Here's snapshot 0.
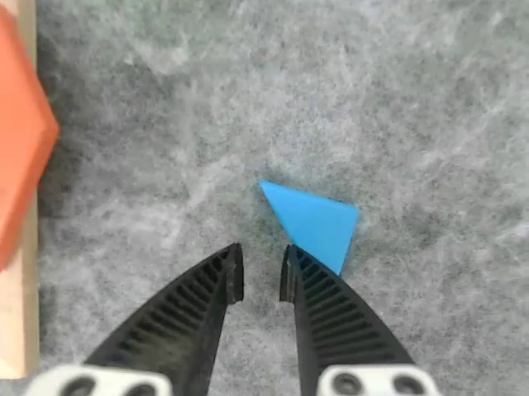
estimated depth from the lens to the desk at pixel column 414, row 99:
12.3 centimeters
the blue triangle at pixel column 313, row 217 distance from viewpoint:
12.2 centimeters
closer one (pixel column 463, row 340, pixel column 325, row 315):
pixel column 325, row 315
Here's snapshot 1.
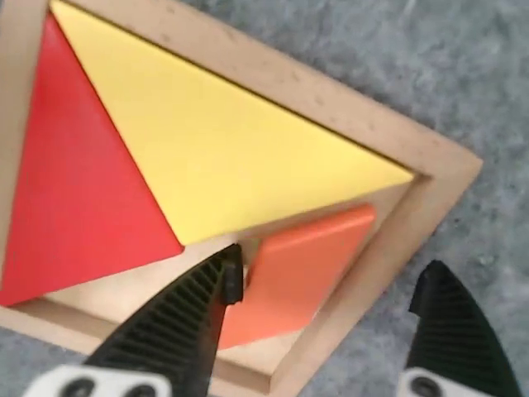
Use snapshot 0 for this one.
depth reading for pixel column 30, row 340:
11.7 centimeters
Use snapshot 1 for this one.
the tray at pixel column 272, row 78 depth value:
9.1 centimeters
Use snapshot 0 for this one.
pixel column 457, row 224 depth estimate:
13.1 centimeters
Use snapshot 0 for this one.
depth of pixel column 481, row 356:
14.1 centimeters
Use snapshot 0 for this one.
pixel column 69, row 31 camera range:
11.2 centimeters
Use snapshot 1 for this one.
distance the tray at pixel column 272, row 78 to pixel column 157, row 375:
7.0 centimeters
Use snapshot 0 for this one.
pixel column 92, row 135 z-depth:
11.8 centimeters
